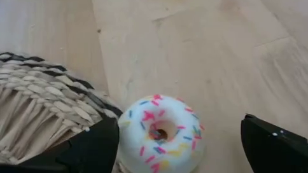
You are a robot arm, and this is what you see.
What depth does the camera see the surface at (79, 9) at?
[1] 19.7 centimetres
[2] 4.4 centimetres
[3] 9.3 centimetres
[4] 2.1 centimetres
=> [1]
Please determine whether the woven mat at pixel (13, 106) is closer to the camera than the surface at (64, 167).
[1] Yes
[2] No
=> [2]
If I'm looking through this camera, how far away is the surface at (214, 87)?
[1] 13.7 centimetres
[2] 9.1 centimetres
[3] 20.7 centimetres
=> [1]
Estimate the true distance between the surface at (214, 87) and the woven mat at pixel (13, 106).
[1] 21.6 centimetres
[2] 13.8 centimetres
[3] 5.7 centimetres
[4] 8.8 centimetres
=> [2]
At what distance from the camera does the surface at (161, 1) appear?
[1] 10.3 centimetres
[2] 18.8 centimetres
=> [2]
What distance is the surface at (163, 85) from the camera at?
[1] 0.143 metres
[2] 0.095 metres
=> [1]
